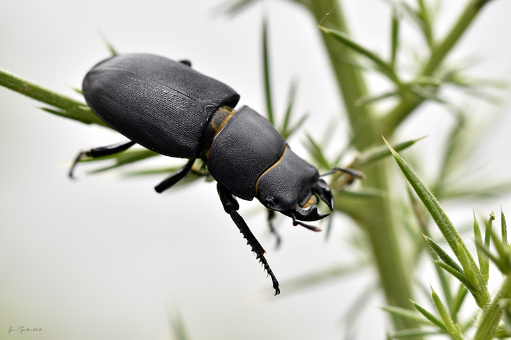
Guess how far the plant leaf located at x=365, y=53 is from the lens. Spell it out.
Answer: seventy-one millimetres
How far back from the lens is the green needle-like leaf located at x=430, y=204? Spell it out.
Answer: fifty-two millimetres
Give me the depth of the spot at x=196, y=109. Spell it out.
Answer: seventy-seven millimetres
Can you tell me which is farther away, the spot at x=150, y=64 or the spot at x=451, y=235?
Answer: the spot at x=150, y=64
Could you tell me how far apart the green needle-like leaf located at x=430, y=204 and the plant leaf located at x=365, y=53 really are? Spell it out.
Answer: twenty-five millimetres
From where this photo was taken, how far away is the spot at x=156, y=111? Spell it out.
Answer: seventy-five millimetres
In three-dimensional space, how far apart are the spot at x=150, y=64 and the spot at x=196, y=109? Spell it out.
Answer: eight millimetres
